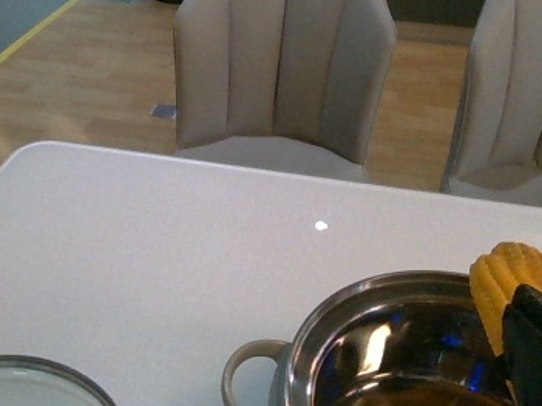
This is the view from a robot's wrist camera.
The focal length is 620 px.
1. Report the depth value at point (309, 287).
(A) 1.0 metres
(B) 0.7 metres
B
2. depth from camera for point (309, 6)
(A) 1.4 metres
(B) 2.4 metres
A
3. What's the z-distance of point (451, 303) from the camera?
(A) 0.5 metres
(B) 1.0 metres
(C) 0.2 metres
A
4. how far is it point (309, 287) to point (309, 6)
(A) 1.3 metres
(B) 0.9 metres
B
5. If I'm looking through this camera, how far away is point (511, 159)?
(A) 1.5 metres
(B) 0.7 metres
A
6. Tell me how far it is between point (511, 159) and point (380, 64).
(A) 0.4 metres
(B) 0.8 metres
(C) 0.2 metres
A
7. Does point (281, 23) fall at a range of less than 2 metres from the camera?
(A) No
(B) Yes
B
